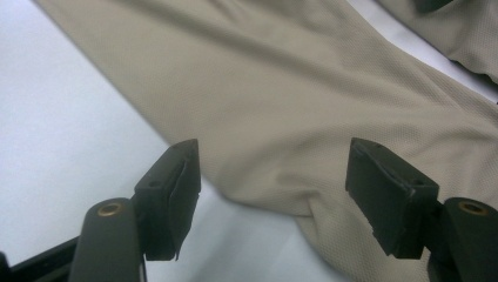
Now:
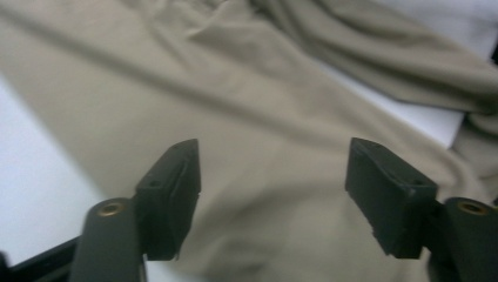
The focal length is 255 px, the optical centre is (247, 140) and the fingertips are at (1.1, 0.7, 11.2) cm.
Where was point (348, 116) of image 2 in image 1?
[392, 69]
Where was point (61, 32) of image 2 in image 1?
out of view
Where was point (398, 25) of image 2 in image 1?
out of view
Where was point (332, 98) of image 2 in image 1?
[376, 51]
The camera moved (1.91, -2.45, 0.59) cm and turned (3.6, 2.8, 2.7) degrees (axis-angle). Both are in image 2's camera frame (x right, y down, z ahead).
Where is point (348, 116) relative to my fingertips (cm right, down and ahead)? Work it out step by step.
Match in image 1: (392, 69)
Lens distortion: small
With the camera's turn undone = (392, 69) rotated by (-3.6, -2.8, -2.7) degrees = (371, 81)
Parallax in y = 81 - 116 = -35 px
Pixels from centre = 81 - 140 = -59 px
Depth = (focal length * move down - pixels from centre * move ahead) / parallax = (255 * (-2.45) - (-59) * 0.59) / (-35) = (-624.75 - (-34.81)) / (-35) = -589.94 / (-35) = 16.9 cm
Right of the camera = (x - centre x) * depth / focal length = (348 - 247) * 16.9 / 255 = 6.7 cm
Down from the camera = (y - centre y) * depth / focal length = (116 - 140) * 16.9 / 255 = -1.6 cm
Offset = (right, down, depth) - fingertips = (6.7, -1.6, 16.9) - (1.1, 0.7, 11.2) = (5.6, -2.3, 5.7) cm
Between the fingers? no
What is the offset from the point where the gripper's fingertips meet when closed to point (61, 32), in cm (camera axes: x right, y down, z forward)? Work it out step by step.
Match in image 1: out of view, so can't triangulate
Depth ~ 20.4 cm
Right of the camera ~ -15.1 cm
Down from the camera ~ -8.8 cm
Offset = (right, down, depth) - fingertips = (-15.1, -8.8, 20.4) - (1.1, 0.7, 11.2) = (-16.2, -9.5, 9.2) cm
Between the fingers? no
